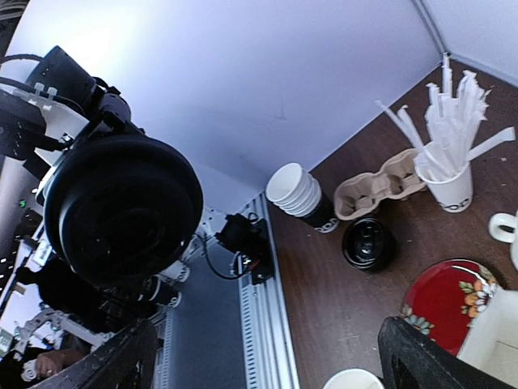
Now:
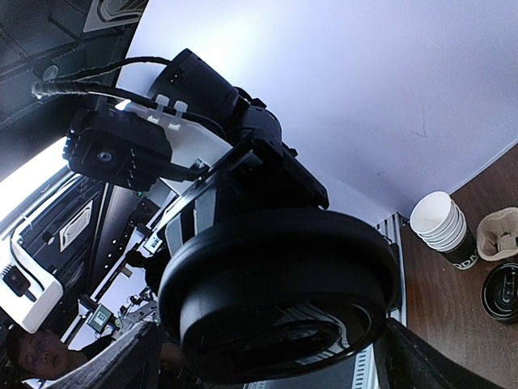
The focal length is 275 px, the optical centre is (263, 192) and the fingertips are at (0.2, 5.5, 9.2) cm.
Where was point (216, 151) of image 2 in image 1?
[78, 126]
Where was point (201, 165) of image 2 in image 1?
[67, 138]
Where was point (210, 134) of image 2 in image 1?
[74, 112]
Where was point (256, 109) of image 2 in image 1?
[110, 95]
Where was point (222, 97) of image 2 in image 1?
[82, 86]
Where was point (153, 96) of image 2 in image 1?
[31, 84]
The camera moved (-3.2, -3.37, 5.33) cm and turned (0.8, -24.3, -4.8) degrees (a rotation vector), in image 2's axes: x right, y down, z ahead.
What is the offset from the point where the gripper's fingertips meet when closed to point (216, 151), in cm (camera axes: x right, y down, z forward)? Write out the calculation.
Same point in image 1: (78, 126)
Lens distortion: too large to triangulate
Estimated depth ≈ 15.6 cm
Right of the camera = (x - centre x) * depth / focal length = (216 - 263) * 15.6 / 275 = -2.7 cm
Down from the camera = (y - centre y) * depth / focal length = (151 - 192) * 15.6 / 275 = -2.3 cm
Offset = (right, down, depth) - fingertips = (-2.7, -2.3, 15.6) - (0.2, 5.5, 9.2) = (-2.9, -7.8, 6.4) cm
Would the fingertips close on that exact spot? no
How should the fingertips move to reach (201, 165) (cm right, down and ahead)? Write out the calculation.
Same point in image 1: (67, 138)
Lens distortion: too large to triangulate
Estimated depth ≈ 15.9 cm
Right of the camera = (x - centre x) * depth / focal length = (201 - 263) * 15.9 / 275 = -3.6 cm
Down from the camera = (y - centre y) * depth / focal length = (165 - 192) * 15.9 / 275 = -1.6 cm
Offset = (right, down, depth) - fingertips = (-3.6, -1.6, 15.9) - (0.2, 5.5, 9.2) = (-3.8, -7.1, 6.7) cm
Would the fingertips close on that exact spot? no
